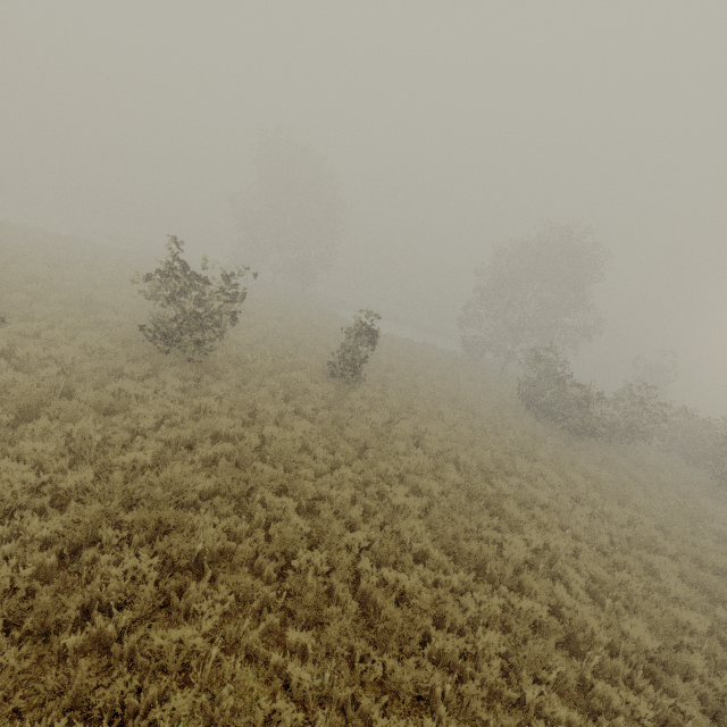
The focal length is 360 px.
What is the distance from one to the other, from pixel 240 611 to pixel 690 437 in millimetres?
28927

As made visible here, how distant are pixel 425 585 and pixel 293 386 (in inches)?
318

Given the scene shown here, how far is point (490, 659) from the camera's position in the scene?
5379 mm

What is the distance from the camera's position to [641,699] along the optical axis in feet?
17.6

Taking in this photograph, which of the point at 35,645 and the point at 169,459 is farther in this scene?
the point at 169,459

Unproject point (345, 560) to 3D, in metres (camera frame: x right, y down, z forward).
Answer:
(-0.29, 3.20, 5.91)

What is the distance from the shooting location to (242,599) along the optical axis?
5.14 metres

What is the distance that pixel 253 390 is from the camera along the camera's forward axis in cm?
1239

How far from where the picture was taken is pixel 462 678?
202 inches

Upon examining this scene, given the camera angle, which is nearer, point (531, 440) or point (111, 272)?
point (531, 440)

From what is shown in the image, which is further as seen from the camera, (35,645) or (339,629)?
(339,629)

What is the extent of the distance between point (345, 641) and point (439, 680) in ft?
4.40

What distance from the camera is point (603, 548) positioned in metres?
9.43

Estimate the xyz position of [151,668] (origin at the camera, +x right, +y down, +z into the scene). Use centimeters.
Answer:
(-224, 322, 384)

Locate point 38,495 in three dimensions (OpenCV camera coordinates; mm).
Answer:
(-4952, 2014, 5531)

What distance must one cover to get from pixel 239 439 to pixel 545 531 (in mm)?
8184

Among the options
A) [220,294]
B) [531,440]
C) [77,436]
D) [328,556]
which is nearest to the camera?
[328,556]

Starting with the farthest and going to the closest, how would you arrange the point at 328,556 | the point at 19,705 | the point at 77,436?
the point at 77,436, the point at 328,556, the point at 19,705

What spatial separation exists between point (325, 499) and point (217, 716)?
4286mm

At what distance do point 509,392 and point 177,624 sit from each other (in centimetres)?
2707

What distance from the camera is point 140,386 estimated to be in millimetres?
9695

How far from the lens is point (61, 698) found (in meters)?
3.45

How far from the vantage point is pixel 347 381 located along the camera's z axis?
1559 cm
